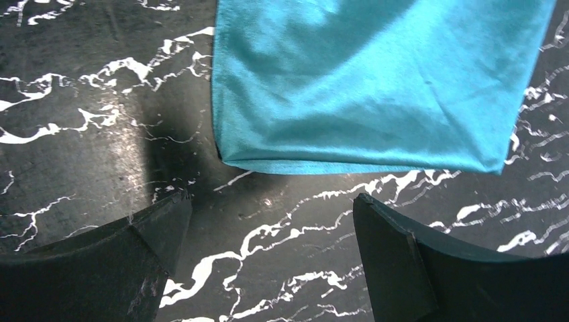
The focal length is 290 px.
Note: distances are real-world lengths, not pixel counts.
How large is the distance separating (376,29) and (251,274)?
0.640 ft

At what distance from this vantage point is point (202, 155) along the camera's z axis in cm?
18.5

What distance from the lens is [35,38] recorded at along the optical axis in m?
0.149

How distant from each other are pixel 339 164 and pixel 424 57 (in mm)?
102

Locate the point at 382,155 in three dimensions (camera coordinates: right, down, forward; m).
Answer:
(0.072, -0.006, 0.214)

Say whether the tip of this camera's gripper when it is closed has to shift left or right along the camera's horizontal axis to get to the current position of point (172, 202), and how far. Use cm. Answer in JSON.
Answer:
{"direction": "left", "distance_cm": 4.1}

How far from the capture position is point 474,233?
272 millimetres

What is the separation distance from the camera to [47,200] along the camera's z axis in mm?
165

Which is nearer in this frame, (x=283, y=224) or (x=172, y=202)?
(x=172, y=202)

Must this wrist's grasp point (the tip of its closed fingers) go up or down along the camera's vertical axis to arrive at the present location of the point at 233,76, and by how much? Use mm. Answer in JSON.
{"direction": "up", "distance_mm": 71}

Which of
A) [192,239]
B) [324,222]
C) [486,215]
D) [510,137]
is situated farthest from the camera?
[486,215]

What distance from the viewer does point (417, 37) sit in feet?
0.684

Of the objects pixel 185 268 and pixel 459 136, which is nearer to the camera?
pixel 185 268

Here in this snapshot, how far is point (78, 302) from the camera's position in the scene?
68mm

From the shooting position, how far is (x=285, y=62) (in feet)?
0.613

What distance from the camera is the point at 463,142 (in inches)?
9.17

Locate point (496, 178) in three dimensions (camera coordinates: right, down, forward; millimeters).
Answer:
(195, 13, 266)

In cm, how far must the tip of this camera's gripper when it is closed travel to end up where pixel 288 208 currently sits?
6.4

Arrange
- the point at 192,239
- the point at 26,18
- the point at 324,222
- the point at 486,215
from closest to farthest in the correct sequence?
the point at 26,18
the point at 192,239
the point at 324,222
the point at 486,215

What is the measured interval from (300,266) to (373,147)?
4.16 inches

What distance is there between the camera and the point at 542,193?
289 millimetres

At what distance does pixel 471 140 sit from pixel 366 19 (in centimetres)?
13.1

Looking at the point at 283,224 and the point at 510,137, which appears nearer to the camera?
the point at 283,224

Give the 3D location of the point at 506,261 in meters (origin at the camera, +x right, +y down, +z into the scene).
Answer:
(0.038, 0.017, 0.049)

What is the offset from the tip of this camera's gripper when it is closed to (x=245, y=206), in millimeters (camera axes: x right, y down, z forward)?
(-20, 12, 51)

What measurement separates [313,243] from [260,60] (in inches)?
5.42

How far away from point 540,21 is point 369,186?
179 mm
